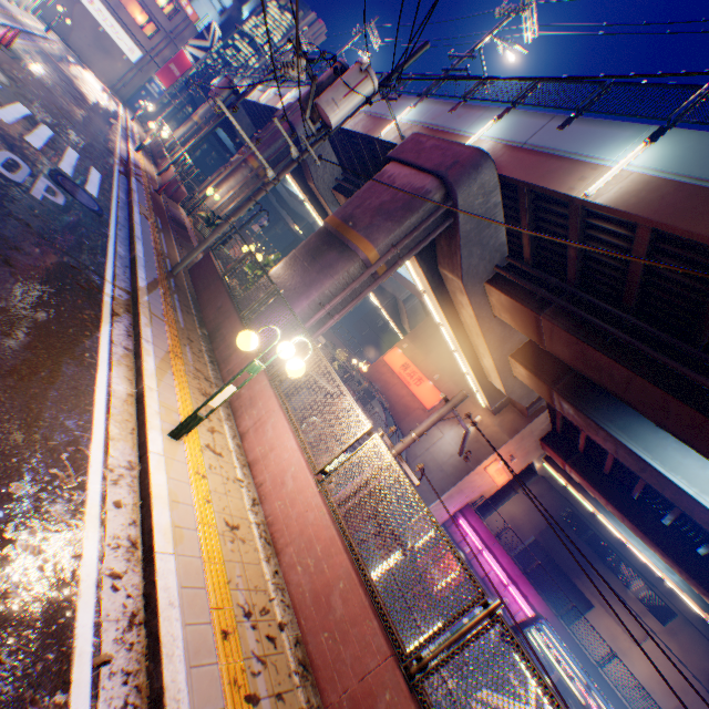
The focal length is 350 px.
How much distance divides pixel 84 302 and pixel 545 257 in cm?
1274

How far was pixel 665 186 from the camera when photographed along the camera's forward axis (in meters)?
7.77

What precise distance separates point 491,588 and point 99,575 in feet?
83.7

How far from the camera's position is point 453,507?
25062 millimetres

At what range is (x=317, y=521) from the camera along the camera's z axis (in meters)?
5.10

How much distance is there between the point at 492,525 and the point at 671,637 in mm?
16565

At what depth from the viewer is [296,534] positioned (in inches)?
203

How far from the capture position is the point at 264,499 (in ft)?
18.9

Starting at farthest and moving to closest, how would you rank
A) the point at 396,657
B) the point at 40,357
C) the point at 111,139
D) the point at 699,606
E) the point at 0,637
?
the point at 699,606, the point at 111,139, the point at 40,357, the point at 396,657, the point at 0,637

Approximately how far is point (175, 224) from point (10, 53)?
28.8ft

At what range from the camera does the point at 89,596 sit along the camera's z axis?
3055 millimetres

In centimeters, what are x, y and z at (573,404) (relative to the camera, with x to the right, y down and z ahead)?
(901, 208, 1460)

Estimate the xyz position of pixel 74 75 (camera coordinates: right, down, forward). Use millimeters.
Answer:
(-19677, -19599, 24938)

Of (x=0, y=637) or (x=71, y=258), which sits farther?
(x=71, y=258)

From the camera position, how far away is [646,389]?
9336 mm

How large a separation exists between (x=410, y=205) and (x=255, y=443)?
8254 millimetres

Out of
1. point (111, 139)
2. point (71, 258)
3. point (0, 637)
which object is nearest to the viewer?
point (0, 637)

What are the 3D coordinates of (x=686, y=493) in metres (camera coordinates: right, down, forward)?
(10.99, 4.61, 11.74)

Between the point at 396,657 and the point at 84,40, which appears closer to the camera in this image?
the point at 396,657

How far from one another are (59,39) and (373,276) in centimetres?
4574

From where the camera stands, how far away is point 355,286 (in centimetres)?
1089

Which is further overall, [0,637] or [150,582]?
[150,582]

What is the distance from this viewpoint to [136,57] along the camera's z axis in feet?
128
